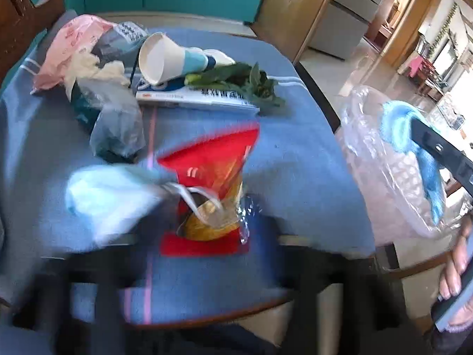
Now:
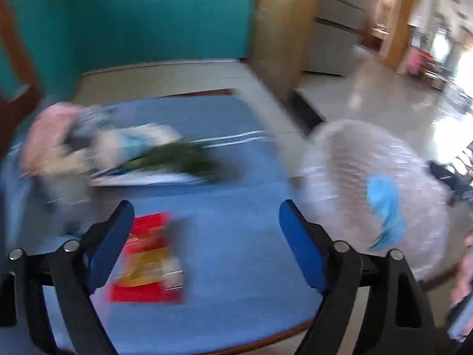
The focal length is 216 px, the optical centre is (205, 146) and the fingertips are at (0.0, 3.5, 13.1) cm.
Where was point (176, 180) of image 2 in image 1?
[236, 103]
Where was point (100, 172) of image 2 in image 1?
[147, 86]
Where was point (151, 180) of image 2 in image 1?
[211, 100]
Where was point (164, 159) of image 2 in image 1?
[221, 80]
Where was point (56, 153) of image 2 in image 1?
[89, 60]
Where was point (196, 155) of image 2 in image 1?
[263, 79]
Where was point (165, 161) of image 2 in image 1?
[222, 82]
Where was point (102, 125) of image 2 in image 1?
[144, 39]
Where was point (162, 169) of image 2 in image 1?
[218, 90]
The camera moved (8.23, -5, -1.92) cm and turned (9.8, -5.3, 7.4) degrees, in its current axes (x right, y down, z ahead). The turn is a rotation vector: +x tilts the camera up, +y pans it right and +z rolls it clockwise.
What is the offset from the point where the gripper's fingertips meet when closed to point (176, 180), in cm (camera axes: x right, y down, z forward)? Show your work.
Same point in image 1: (236, 103)
Lens distortion: small
With the camera's turn undone = (236, 103) rotated by (-9.8, 5.3, -7.4) degrees = (252, 135)
Disparity in x = 252 - 176 = 76 px
Pixels from centre = 252 - 205 = 47 px
Depth = (focal length * move right - pixels from centre * move ahead) / disparity = (216 * 8.23 - 47 * (-1.92)) / 76 = (1777.68 - (-90.24)) / 76 = 1867.92 / 76 = 24.6 cm
Right of the camera = (x - centre x) * depth / focal length = (176 - 205) * 24.6 / 216 = -3.3 cm
Down from the camera = (y - centre y) * depth / focal length = (180 - 146) * 24.6 / 216 = 3.9 cm
Offset = (right, down, depth) - fingertips = (-3.3, 3.9, 24.6) - (0.0, 3.5, 13.1) = (-3.3, 0.4, 11.5) cm
Would the fingertips close on that exact spot? no
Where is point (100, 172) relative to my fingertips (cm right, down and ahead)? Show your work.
Same point in image 1: (147, 86)
Lens distortion: too large to triangulate
Depth: about 24.2 cm
Right of the camera: about -12.9 cm
Down from the camera: about 3.2 cm
Offset = (right, down, depth) - fingertips = (-12.9, 3.2, 24.2) - (0.0, 3.5, 13.1) = (-12.9, -0.3, 11.1) cm
Would the fingertips close on that exact spot? no
